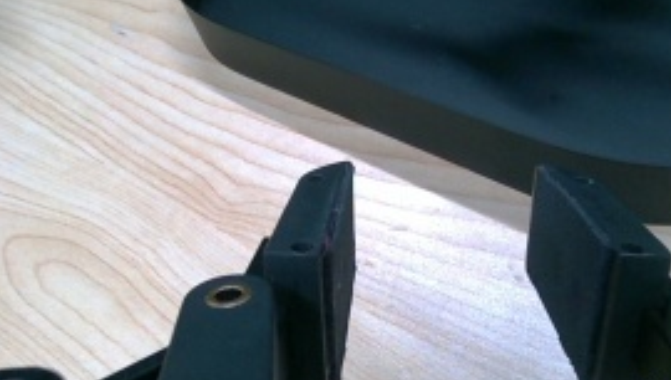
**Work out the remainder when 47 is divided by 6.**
The remainder is 5.

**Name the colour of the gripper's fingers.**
Black

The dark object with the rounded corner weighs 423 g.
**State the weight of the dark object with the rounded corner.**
The dark object with the rounded corner weighs 423 g.

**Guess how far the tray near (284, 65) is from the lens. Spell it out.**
Twenty-one centimetres

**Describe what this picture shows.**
An open black gripper is held over a light wood-grain surface, with a dark, round-cornered object resting at the top right.

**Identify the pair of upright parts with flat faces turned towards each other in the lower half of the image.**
They are the two fingers of a gripper.

